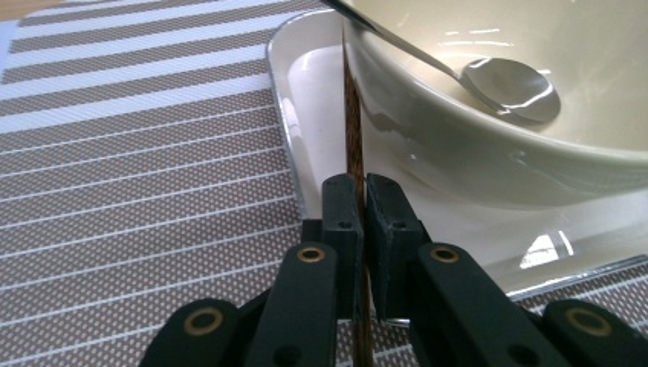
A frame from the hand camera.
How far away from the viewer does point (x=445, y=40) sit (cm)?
Its depth is about 14.5 cm.
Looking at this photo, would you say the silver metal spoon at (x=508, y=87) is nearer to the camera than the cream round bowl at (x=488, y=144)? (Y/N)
N
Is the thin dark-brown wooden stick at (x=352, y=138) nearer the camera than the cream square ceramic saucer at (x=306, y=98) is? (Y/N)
Y
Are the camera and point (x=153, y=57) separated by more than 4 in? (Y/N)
Y
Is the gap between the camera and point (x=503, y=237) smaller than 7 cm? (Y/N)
N
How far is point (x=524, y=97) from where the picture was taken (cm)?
Roughly 14.4 cm from the viewpoint.
